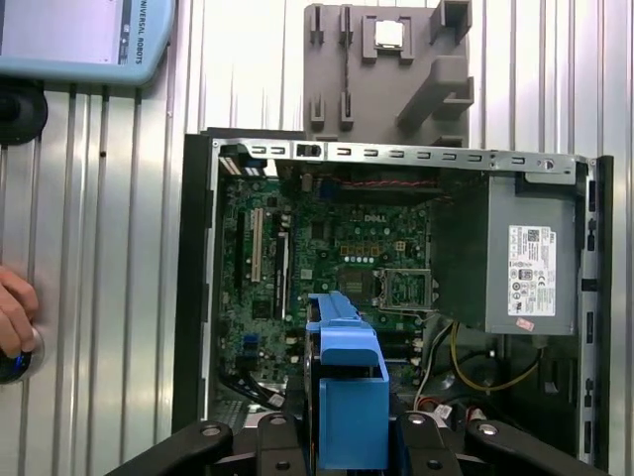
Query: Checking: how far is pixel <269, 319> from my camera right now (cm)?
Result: The depth is 46.8 cm.
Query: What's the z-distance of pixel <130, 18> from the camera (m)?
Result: About 0.454 m from the camera.
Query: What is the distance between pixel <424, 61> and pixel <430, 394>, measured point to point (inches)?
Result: My estimate is 16.3 in.
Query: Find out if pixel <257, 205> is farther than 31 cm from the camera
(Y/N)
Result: Y
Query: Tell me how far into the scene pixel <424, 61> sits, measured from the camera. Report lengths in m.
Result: It's about 0.497 m away.
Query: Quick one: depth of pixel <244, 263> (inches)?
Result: Approximately 18.3 in.
